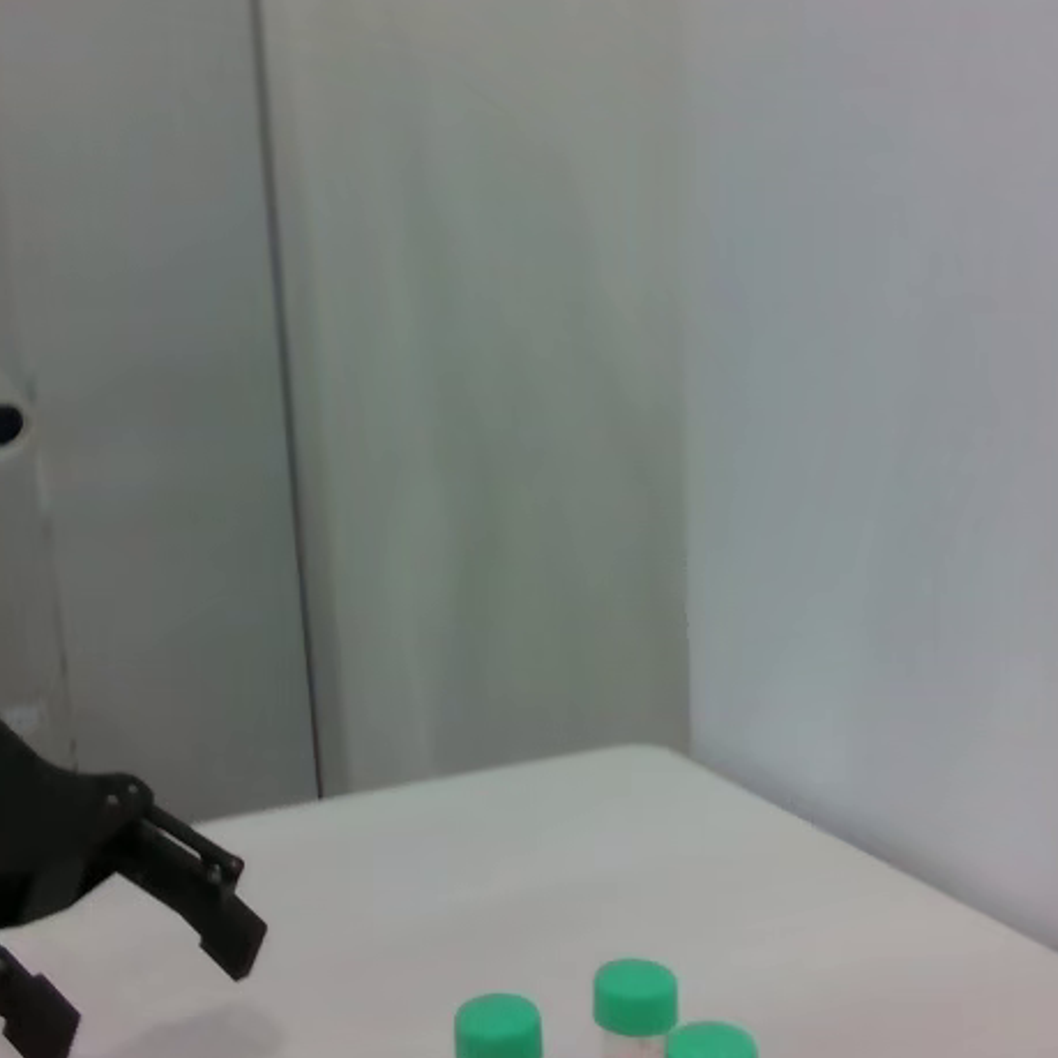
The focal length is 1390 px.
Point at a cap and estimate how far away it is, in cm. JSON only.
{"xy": [635, 987], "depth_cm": 35.6}
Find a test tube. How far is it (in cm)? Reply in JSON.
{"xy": [711, 1056], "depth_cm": 32.1}
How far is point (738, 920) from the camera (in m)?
0.68
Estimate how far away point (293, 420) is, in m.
1.96
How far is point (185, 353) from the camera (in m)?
1.88
